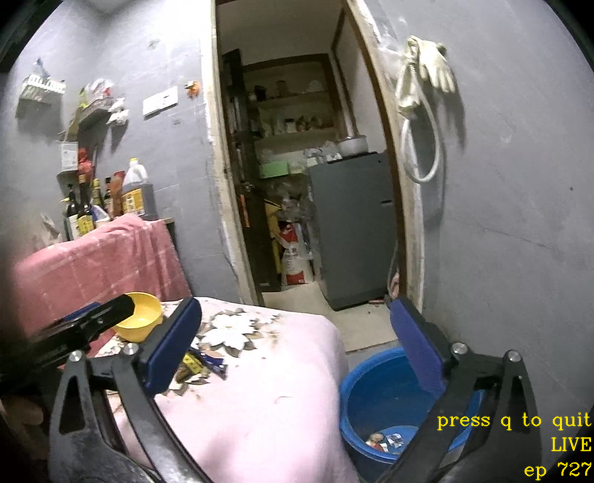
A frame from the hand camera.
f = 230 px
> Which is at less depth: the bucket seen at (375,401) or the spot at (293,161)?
bucket seen at (375,401)
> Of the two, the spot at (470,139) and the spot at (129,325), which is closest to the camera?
spot at (129,325)
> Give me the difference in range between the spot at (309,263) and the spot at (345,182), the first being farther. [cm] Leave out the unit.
66.4
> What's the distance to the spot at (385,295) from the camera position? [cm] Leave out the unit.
128.1
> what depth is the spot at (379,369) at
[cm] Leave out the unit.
38.2
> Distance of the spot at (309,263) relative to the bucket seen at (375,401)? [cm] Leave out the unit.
144.4
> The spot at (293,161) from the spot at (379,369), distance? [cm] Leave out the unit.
196.0
